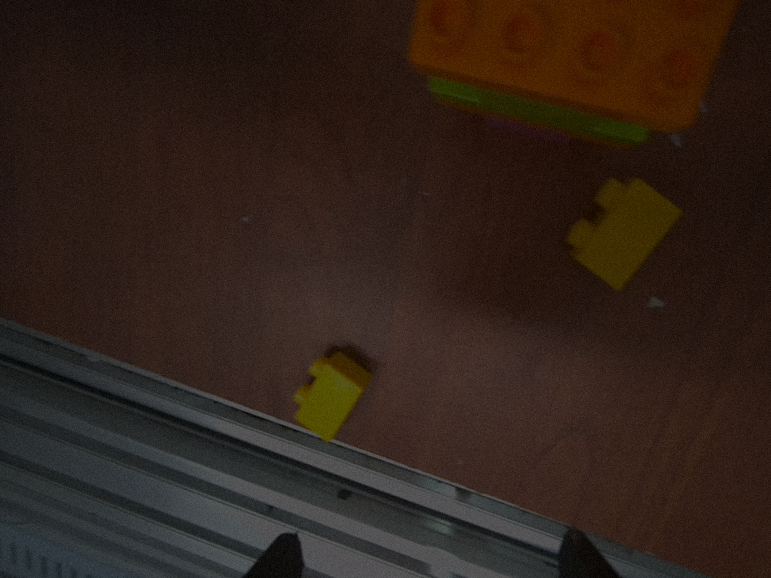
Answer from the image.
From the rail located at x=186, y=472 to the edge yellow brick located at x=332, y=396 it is 4 inches.
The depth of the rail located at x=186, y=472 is 8 inches.
